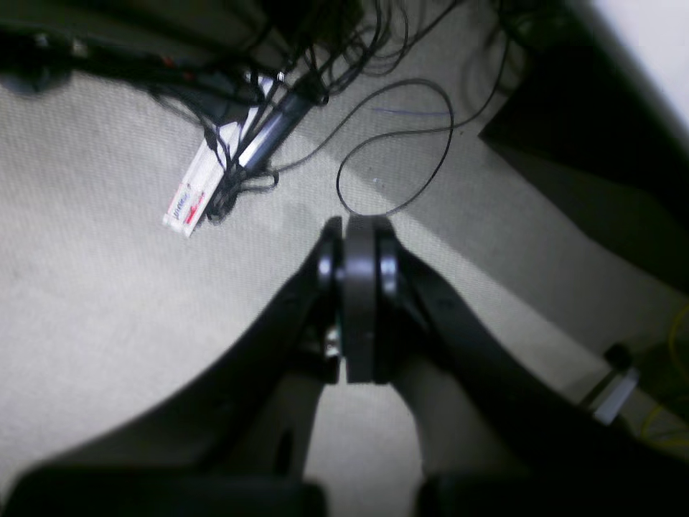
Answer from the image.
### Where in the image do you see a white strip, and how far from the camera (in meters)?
column 198, row 186, 0.83 m

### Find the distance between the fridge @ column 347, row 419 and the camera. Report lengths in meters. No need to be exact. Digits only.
No fridge in this image

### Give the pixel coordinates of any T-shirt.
T-shirt not visible

